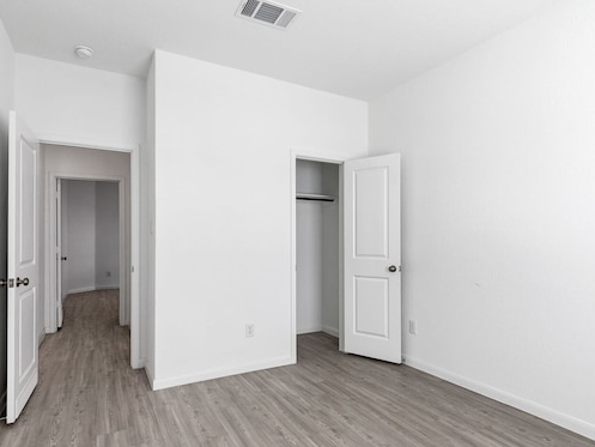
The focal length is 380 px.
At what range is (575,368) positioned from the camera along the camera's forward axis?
240 centimetres

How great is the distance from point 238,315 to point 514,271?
7.51 ft

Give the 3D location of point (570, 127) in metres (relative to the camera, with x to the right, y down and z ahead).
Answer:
(1.78, -0.62, 2.48)

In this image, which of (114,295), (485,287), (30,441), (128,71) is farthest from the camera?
(114,295)

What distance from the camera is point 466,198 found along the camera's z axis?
316 centimetres

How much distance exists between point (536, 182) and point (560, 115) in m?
0.46

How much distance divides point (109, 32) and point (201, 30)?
27.5 inches

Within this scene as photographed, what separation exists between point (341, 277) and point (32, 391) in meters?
2.92

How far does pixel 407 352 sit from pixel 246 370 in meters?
1.56

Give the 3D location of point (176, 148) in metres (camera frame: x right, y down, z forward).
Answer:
(-1.02, -0.63, 3.24)

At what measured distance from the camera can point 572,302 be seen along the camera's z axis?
7.98ft

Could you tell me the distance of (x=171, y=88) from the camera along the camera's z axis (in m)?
3.25

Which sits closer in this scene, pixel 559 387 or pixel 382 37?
pixel 559 387

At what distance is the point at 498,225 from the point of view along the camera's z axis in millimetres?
2900

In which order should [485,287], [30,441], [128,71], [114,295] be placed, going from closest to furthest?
[30,441]
[485,287]
[128,71]
[114,295]

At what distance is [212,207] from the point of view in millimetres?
3377

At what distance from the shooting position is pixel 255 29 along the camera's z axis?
288cm

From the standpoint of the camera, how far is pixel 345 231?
4.07 m

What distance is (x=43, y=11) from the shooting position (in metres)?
2.64

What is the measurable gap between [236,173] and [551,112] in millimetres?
2478

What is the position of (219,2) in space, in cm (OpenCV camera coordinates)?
(-51, -145, 255)

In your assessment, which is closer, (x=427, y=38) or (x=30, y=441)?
(x=30, y=441)
